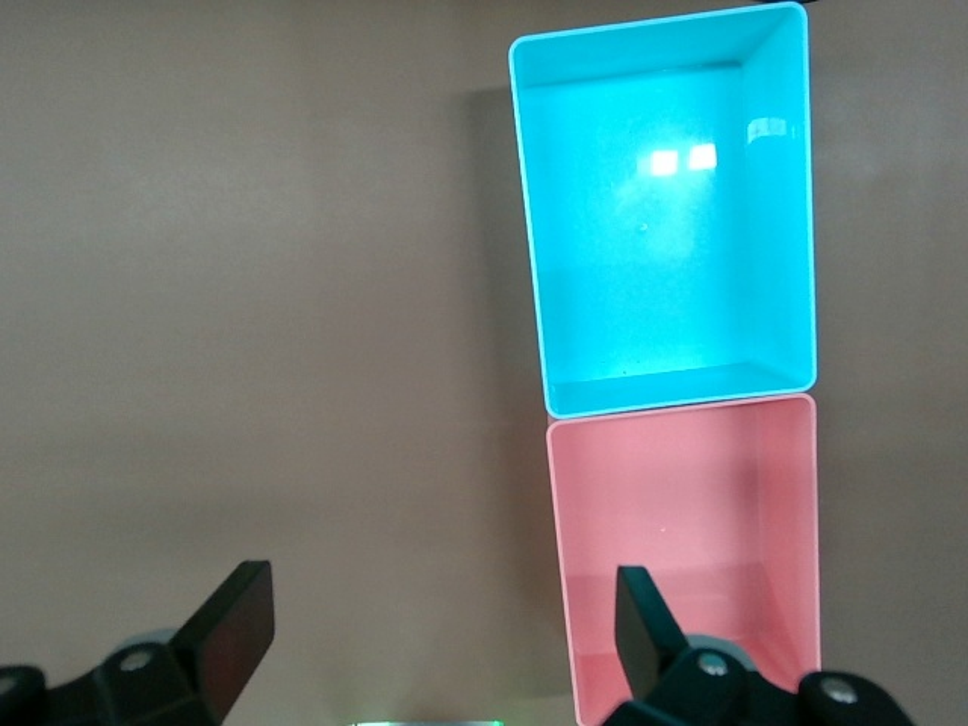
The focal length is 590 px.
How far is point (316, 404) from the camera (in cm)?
62.4
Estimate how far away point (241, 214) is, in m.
0.593
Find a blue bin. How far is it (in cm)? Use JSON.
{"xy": [663, 129], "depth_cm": 57.6}
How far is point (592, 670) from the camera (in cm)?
64.9
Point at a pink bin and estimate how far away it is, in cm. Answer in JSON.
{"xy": [690, 492], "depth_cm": 63.6}
